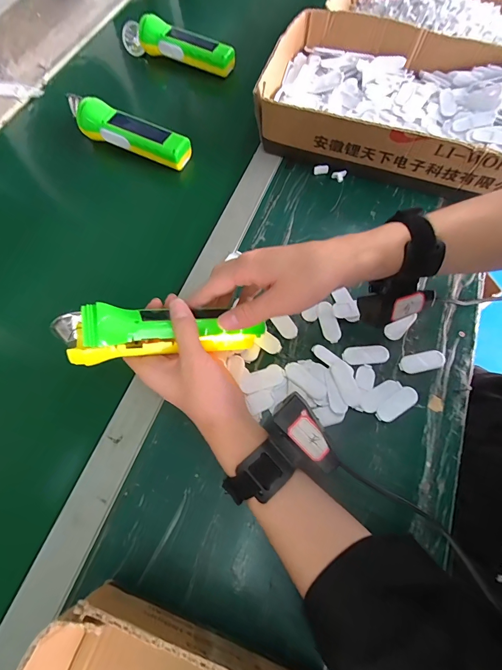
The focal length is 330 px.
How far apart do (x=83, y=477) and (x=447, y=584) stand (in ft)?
1.054

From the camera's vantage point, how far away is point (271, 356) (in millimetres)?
363

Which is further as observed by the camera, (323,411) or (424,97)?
(424,97)

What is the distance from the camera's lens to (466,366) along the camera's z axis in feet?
1.189

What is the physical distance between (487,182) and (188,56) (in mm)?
510

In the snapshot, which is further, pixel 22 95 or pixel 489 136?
pixel 22 95

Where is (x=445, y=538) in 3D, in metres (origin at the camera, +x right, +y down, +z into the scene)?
(0.177, 0.185, 0.299)

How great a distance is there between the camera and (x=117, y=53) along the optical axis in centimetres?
80.9

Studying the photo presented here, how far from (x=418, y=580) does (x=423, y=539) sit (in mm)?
61

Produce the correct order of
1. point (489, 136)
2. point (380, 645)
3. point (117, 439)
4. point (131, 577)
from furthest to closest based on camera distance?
point (489, 136), point (117, 439), point (131, 577), point (380, 645)

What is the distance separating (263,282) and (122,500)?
0.242 meters

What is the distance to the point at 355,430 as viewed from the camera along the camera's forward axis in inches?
13.42

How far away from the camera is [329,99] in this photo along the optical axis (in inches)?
18.68

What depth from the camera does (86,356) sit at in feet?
0.922

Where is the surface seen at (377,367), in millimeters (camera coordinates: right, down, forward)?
(138, 35, 360)

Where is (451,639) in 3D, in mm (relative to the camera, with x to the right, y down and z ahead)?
(129, 195, 211)

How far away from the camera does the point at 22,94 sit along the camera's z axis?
0.546 metres

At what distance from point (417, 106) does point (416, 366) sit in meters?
0.385

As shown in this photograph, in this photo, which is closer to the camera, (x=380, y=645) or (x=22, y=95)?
(x=380, y=645)

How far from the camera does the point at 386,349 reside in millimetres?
366

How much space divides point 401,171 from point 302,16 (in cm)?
28.2

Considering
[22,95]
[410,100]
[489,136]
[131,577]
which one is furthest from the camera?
[22,95]

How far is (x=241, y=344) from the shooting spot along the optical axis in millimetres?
320
